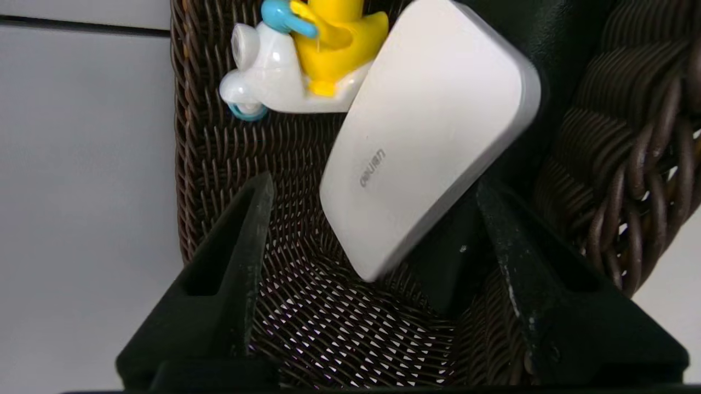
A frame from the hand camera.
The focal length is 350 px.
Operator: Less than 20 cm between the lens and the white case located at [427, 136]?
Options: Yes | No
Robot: Yes
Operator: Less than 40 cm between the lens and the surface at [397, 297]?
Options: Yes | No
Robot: Yes
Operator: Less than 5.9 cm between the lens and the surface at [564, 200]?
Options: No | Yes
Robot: No
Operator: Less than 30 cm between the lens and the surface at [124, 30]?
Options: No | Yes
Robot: Yes
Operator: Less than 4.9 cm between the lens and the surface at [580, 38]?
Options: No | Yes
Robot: No
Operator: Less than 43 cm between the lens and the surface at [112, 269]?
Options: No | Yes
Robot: Yes
